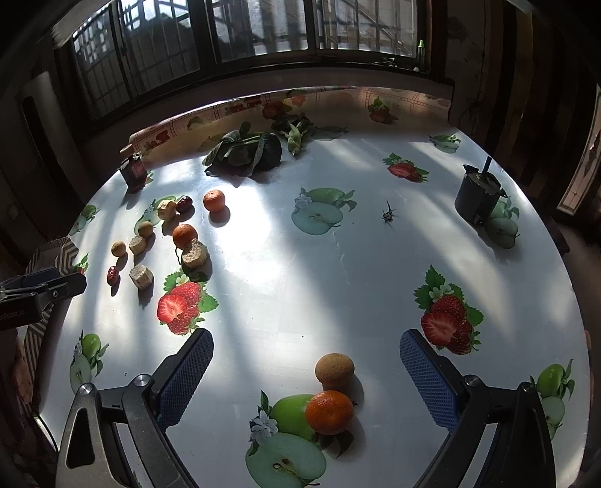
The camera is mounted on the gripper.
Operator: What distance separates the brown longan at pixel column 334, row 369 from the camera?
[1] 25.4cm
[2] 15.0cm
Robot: 2
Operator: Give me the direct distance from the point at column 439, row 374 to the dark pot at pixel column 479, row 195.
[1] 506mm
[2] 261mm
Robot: 2
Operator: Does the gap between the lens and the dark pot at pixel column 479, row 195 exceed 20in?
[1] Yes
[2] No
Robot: 2
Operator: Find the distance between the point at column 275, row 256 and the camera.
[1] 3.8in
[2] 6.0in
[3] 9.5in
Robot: 3
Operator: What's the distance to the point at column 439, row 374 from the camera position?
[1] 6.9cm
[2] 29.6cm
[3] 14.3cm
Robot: 1
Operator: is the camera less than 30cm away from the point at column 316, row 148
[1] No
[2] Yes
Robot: 1
